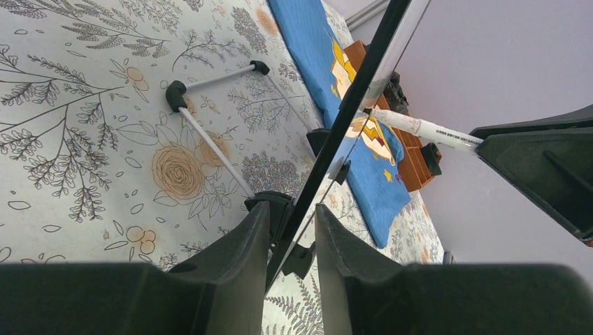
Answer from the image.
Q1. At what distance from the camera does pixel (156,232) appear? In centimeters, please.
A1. 17.1 cm

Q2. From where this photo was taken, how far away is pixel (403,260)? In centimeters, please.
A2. 50.4 cm

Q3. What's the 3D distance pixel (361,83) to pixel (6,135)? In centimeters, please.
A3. 15.5 cm

